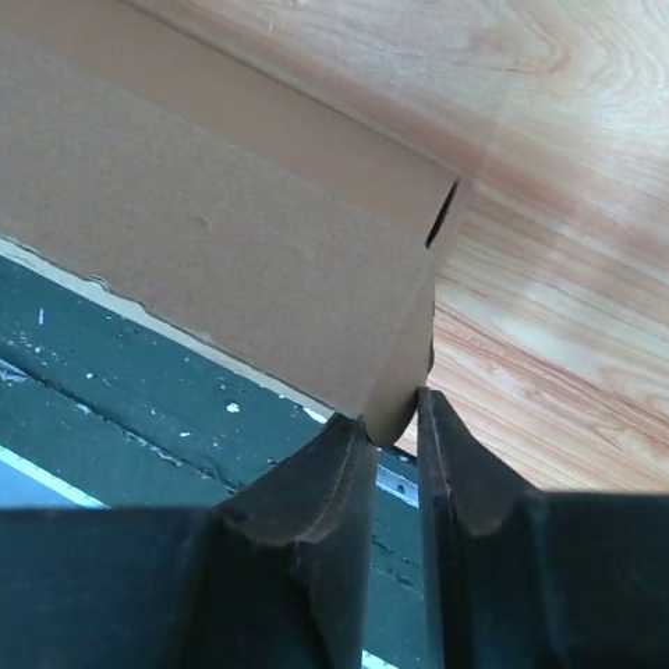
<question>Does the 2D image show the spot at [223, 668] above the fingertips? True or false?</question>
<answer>False.</answer>
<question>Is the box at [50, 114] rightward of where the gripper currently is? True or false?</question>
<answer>false</answer>
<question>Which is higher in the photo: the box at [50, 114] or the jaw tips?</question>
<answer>The box at [50, 114] is higher in the photo.</answer>
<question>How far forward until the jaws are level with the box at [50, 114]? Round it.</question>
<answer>Estimated 4 centimetres.</answer>
